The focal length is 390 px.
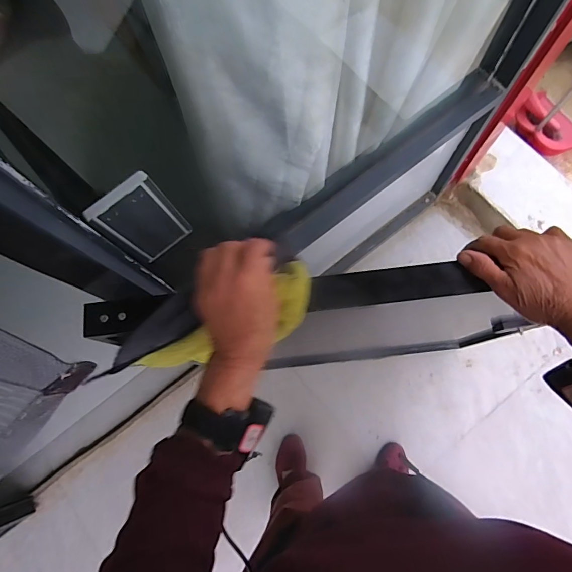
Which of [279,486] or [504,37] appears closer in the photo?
[504,37]

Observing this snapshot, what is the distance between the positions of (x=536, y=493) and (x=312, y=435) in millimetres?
686

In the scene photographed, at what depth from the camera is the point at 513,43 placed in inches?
32.06

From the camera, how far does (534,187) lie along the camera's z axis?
4.434 feet

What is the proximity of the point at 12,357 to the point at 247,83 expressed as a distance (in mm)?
403

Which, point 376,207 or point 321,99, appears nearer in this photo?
point 321,99

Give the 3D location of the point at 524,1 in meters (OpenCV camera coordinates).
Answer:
(0.442, -0.526, 0.731)

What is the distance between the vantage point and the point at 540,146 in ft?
4.701

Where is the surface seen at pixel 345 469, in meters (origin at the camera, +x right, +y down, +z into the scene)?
(0.177, 0.551, 1.184)

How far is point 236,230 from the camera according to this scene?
94.9 cm

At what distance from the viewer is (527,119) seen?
139.7 cm

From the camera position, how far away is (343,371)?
4.227ft

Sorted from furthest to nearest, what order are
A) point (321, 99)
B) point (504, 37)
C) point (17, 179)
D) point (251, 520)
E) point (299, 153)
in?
point (251, 520)
point (504, 37)
point (299, 153)
point (321, 99)
point (17, 179)

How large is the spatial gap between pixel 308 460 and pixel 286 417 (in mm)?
139

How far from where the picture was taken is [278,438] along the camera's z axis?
1229 mm

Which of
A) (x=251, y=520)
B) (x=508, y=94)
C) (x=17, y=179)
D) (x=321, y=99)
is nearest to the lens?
(x=17, y=179)

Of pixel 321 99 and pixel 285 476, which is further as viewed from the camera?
pixel 285 476

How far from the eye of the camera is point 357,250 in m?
1.357

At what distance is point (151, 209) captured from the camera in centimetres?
49.4

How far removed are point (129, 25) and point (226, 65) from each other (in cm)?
22.4

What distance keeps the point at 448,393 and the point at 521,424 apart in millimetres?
222

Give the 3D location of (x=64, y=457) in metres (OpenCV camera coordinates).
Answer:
(-0.690, 0.532, 1.228)

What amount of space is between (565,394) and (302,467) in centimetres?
94.1
